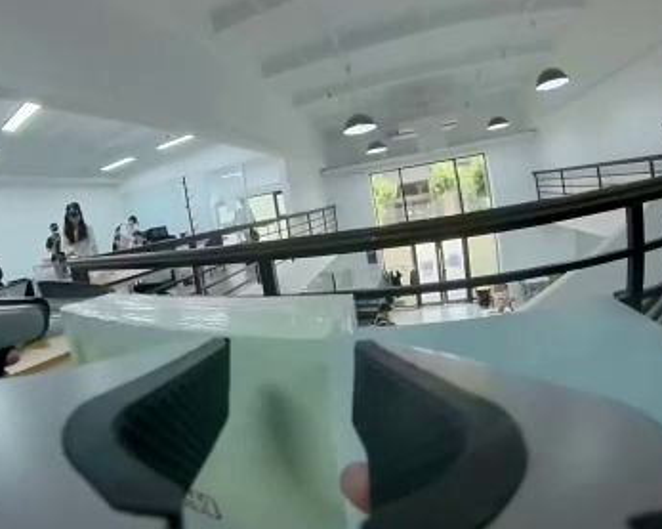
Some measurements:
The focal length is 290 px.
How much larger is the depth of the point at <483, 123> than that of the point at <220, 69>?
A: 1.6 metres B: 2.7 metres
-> B
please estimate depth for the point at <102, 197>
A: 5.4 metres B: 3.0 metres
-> A
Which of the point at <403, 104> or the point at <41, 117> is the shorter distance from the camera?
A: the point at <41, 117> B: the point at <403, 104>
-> A
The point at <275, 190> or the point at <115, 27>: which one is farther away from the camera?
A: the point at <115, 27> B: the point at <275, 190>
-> B
